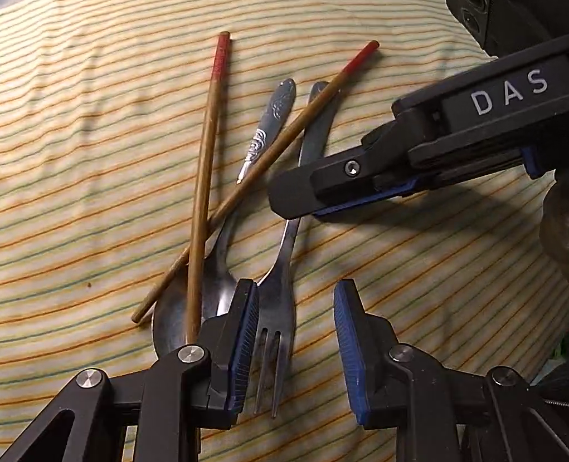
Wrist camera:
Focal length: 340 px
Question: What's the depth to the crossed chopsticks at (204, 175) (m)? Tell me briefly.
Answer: The camera sees the crossed chopsticks at (204, 175) at a depth of 0.152 m.

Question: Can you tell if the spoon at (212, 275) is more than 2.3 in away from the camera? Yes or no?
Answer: yes

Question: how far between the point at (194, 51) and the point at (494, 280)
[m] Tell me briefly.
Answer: Measured point to point, the point at (194, 51) and the point at (494, 280) are 0.226 m apart.

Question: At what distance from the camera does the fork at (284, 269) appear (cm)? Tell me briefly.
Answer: The z-distance from the camera to the fork at (284, 269) is 15.1 cm.

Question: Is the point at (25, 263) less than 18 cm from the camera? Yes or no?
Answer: yes

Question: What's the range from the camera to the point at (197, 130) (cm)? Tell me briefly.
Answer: Relative to the camera, the point at (197, 130) sits at a depth of 16.7 cm.

